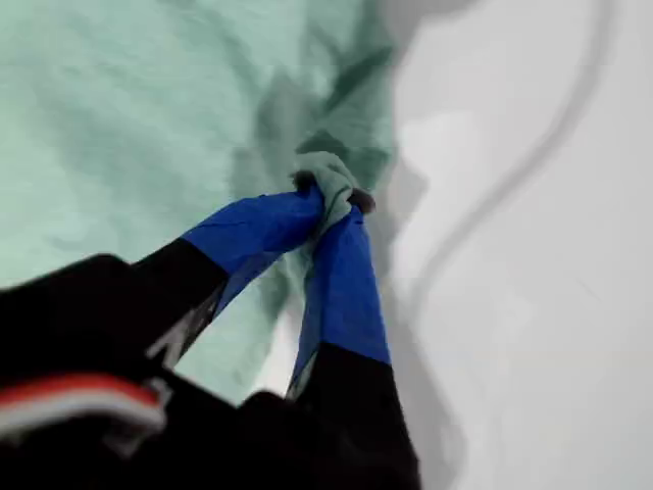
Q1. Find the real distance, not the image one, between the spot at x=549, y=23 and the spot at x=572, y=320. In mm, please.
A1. 140 mm

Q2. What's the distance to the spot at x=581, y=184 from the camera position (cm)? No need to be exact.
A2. 24 cm

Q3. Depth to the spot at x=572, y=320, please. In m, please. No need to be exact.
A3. 0.25 m

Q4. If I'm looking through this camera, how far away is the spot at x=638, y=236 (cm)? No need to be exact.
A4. 23 cm

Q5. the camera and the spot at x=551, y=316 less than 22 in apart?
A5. Yes

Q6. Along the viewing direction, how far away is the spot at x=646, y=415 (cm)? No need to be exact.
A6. 25 cm

